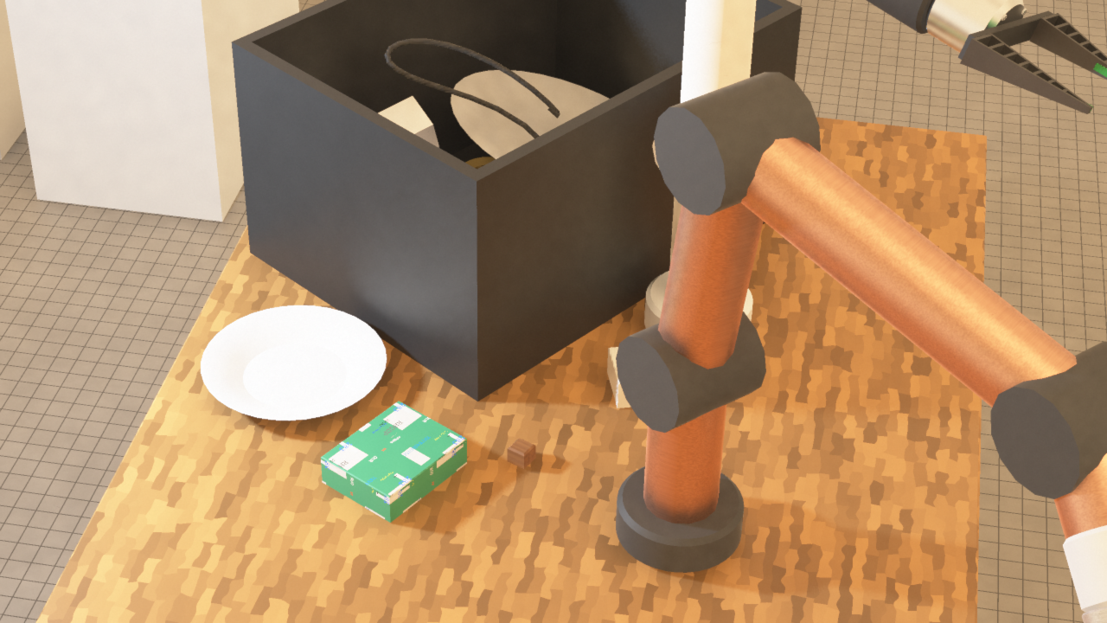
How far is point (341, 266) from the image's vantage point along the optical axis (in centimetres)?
176.5

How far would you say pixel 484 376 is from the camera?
1694 millimetres

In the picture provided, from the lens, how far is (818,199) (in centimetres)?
129.4

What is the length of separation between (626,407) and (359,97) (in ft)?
1.31

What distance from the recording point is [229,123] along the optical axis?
3114 mm

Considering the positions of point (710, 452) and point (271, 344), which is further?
point (271, 344)

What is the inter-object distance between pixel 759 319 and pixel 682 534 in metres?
0.33

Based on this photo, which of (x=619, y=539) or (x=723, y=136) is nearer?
(x=723, y=136)

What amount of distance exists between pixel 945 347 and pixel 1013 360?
0.04m

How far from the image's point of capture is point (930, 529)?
5.210 ft

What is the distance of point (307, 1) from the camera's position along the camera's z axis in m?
3.71

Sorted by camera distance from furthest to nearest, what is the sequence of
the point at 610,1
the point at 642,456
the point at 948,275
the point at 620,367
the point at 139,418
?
the point at 139,418
the point at 610,1
the point at 642,456
the point at 620,367
the point at 948,275

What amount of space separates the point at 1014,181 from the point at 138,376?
4.665 feet

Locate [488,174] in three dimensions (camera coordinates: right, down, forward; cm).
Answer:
(-5.1, -10.6, 157.8)

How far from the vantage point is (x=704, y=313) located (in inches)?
55.38

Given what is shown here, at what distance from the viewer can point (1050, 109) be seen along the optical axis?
136.07 inches

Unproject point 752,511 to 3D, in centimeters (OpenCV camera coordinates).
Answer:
(15.7, 15.7, 160.1)
